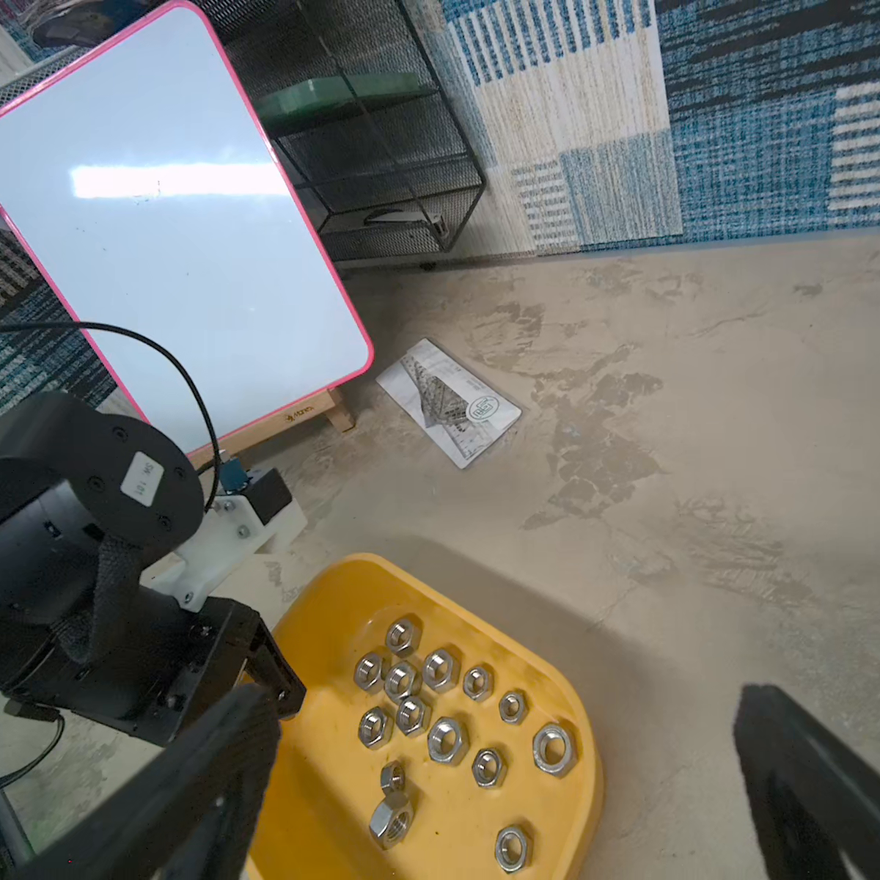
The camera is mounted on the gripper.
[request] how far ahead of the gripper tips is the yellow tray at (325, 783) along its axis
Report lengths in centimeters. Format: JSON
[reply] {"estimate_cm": 14}
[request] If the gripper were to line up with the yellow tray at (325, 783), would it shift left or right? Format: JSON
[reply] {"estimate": "left"}
